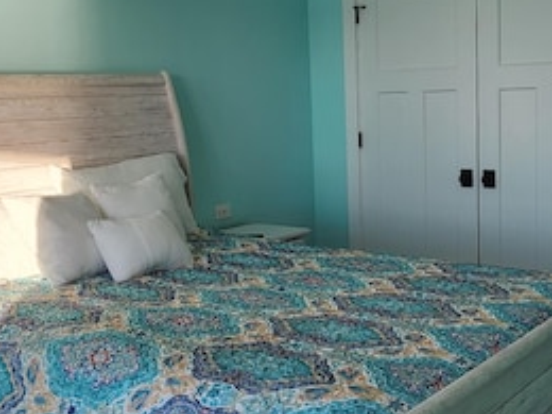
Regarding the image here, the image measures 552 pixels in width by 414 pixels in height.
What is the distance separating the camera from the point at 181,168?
13.3ft

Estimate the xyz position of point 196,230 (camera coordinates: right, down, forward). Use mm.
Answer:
(-376, 111, 3974)

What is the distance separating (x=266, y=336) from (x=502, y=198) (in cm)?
246

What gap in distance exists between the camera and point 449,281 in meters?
2.86

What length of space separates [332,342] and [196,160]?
227cm

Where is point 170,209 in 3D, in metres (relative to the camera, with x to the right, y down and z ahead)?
(-0.44, 0.01, 3.55)

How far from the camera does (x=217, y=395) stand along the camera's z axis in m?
1.94

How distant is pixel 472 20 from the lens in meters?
4.36

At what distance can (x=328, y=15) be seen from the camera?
493 centimetres

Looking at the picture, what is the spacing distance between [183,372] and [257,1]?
3.02m

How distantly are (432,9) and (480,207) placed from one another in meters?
1.12

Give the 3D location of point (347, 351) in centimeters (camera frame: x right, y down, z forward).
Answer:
(19, 38, 217)

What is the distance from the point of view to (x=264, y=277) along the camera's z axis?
10.1 ft

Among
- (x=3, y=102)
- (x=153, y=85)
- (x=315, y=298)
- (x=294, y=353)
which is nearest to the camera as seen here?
(x=294, y=353)

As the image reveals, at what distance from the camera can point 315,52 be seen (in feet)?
16.4

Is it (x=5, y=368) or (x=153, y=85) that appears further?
(x=153, y=85)

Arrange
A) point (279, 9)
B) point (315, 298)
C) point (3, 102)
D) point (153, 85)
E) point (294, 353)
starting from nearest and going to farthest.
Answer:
point (294, 353)
point (315, 298)
point (3, 102)
point (153, 85)
point (279, 9)

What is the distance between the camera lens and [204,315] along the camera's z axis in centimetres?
258

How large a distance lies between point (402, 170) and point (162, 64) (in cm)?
152

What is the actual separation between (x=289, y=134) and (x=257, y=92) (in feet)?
1.22

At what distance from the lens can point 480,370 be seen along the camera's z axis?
1927 millimetres

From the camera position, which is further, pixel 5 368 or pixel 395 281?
pixel 395 281
